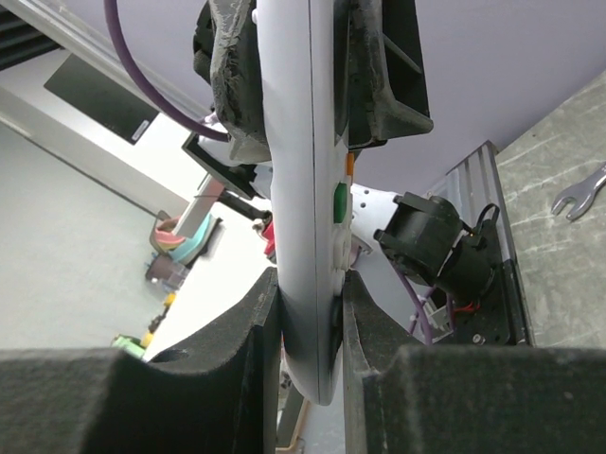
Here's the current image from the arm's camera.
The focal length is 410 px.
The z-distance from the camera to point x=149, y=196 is 332 cm.
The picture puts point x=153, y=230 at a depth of 318 cm.
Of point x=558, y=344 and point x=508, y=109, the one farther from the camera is point x=508, y=109.
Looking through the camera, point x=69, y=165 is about 331 cm away.
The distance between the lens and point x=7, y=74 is 322 cm.
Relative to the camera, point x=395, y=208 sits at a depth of 45 cm.
